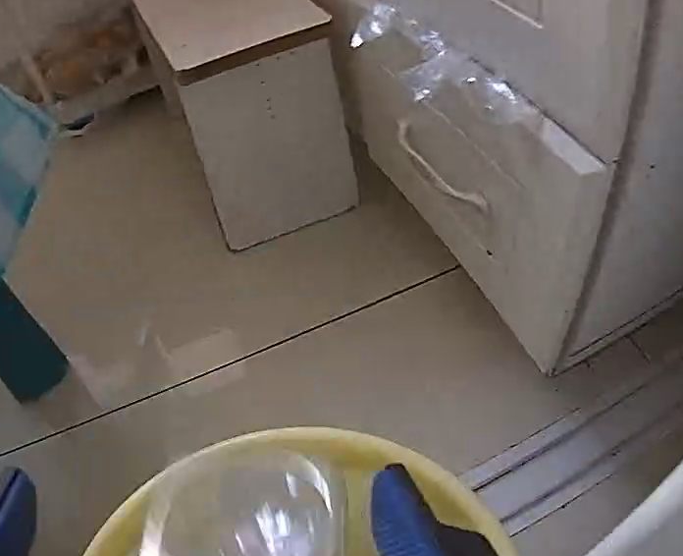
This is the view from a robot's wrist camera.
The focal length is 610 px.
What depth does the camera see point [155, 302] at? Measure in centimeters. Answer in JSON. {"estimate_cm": 68.0}
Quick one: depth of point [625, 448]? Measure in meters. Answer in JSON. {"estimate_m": 0.520}
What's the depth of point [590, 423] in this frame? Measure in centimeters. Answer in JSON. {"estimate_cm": 54.0}
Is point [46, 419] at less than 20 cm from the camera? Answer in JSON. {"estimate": false}
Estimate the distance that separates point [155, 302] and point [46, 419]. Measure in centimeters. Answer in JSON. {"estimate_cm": 18.7}
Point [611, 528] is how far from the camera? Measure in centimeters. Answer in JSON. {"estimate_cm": 47.4}
